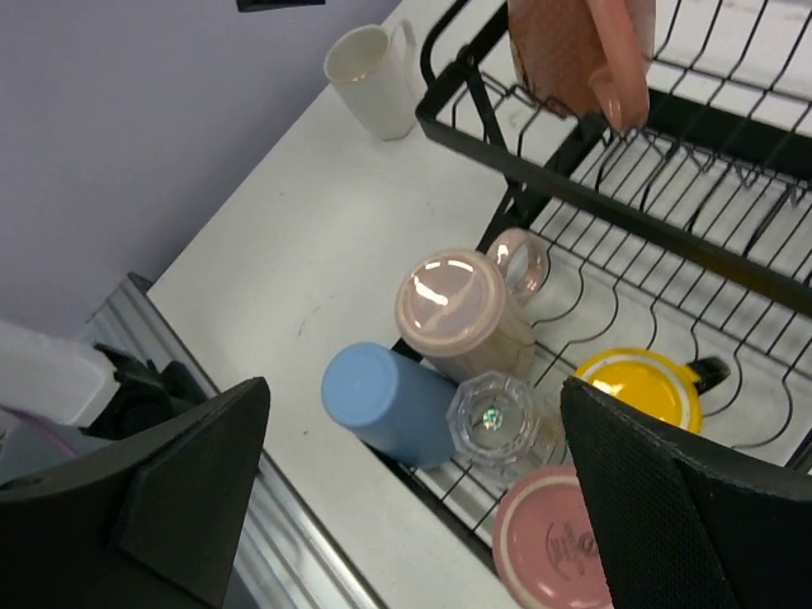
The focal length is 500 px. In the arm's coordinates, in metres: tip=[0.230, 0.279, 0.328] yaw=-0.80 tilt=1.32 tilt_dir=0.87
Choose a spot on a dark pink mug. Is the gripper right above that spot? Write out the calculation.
Dark pink mug: at (558, 551)
Going straight down, the gripper lands at: (536, 465)
Gap right in the picture ~ 0.015 m
Gap up in the picture ~ -0.052 m
Picture right, in the arm's axes = (cos(yaw), sin(yaw)) = (cos(-0.80), sin(-0.80)) = (0.697, -0.717)
Picture up, in the arm's axes = (-sin(yaw), cos(yaw)) = (0.717, 0.697)
Move = gap right * picture right + gap up * picture up = 0.015 * (0.697, -0.717) + (-0.052) * (0.717, 0.697) = (-0.027, -0.047) m
Goal = tip + move = (0.230, 0.279) + (-0.027, -0.047) = (0.203, 0.232) m
Length of the move = sqrt((-0.027)**2 + (-0.047)**2) = 0.054 m
Lined up (within 0.02 m)? 0.054 >= 0.02, so no
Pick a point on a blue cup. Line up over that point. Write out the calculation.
Blue cup: at (381, 400)
Going straight down, the gripper lands at: (536, 465)
Gap right in the picture ~ -0.087 m
Gap up in the picture ~ 0.038 m
Picture right, in the arm's axes = (cos(yaw), sin(yaw)) = (cos(-0.80), sin(-0.80)) = (0.697, -0.717)
Picture up, in the arm's axes = (-sin(yaw), cos(yaw)) = (0.717, 0.697)
Move = gap right * picture right + gap up * picture up = -0.087 * (0.697, -0.717) + 0.038 * (0.717, 0.697) = (-0.033, 0.089) m
Goal = tip + move = (0.230, 0.279) + (-0.033, 0.089) = (0.197, 0.368) m
Length of the move = sqrt((-0.033)**2 + 0.089**2) = 0.095 m
Already lined up (within 0.02 m)? 0.095 >= 0.02, so no
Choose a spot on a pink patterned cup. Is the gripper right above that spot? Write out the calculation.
Pink patterned cup: at (457, 311)
Going straight down, the gripper lands at: (536, 465)
Gap right in the picture ~ -0.036 m
Gap up in the picture ~ 0.099 m
Picture right, in the arm's axes = (cos(yaw), sin(yaw)) = (cos(-0.80), sin(-0.80)) = (0.697, -0.717)
Picture up, in the arm's axes = (-sin(yaw), cos(yaw)) = (0.717, 0.697)
Move = gap right * picture right + gap up * picture up = -0.036 * (0.697, -0.717) + 0.099 * (0.717, 0.697) = (0.046, 0.095) m
Goal = tip + move = (0.230, 0.279) + (0.046, 0.095) = (0.276, 0.374) m
Length of the move = sqrt(0.046**2 + 0.095**2) = 0.106 m
Lined up (within 0.02 m)? 0.106 >= 0.02, so no
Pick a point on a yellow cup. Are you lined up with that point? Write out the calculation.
Yellow cup: at (635, 386)
Going straight down, the gripper lands at: (536, 465)
Gap right in the picture ~ 0.070 m
Gap up in the picture ~ 0.043 m
Picture right, in the arm's axes = (cos(yaw), sin(yaw)) = (cos(-0.80), sin(-0.80)) = (0.697, -0.717)
Picture up, in the arm's axes = (-sin(yaw), cos(yaw)) = (0.717, 0.697)
Move = gap right * picture right + gap up * picture up = 0.070 * (0.697, -0.717) + 0.043 * (0.717, 0.697) = (0.080, -0.020) m
Goal = tip + move = (0.230, 0.279) + (0.080, -0.020) = (0.310, 0.259) m
Length of the move = sqrt(0.080**2 + (-0.020)**2) = 0.082 m
Lined up (within 0.02 m)? 0.082 >= 0.02, so no
